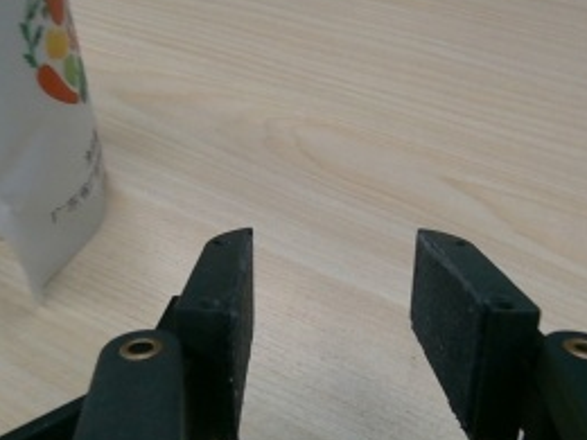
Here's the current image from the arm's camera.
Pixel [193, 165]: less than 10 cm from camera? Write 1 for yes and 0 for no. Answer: 0
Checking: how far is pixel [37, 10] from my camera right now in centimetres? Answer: 12.3 cm
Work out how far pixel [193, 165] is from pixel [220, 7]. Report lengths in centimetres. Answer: 14.8 cm
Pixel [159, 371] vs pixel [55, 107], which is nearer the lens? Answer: Pixel [159, 371]
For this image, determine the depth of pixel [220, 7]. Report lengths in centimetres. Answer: 30.3 cm
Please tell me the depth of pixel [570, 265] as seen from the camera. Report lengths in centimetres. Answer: 17.3 cm
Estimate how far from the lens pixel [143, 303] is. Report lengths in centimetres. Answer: 15.6 cm
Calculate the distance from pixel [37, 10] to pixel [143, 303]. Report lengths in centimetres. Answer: 8.7 cm
